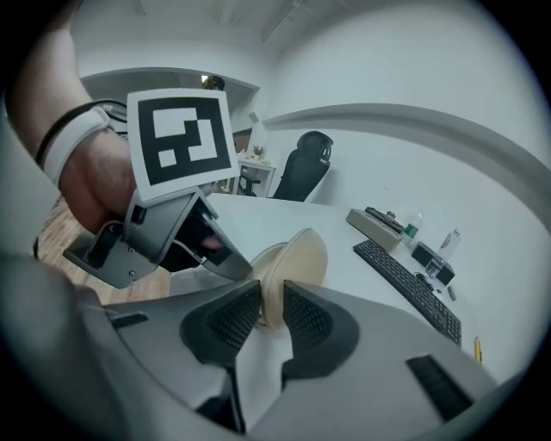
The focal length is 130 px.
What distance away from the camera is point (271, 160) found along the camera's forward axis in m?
2.050

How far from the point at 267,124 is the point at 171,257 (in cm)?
283.1

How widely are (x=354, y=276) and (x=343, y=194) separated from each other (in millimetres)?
858

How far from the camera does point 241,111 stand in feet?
9.355

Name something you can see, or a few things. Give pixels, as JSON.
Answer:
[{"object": "lid", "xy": [298, 263]}]

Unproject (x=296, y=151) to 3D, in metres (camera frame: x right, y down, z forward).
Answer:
(0.128, -0.390, 0.713)

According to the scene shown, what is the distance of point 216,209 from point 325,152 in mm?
817

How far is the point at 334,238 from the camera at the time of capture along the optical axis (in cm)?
39.0

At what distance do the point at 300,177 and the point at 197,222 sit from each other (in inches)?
32.88

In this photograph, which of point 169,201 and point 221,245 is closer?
point 169,201

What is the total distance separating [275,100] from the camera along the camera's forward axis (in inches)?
67.97

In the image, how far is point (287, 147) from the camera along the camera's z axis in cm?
164.9

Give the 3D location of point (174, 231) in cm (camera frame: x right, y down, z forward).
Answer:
(-5.8, 0.8, 6.4)

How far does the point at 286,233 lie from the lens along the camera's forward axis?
1.112 feet

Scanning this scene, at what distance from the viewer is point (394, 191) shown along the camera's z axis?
2.056 feet

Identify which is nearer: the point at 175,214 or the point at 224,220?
the point at 175,214

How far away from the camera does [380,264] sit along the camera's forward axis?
0.283 m

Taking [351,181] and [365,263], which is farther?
[351,181]
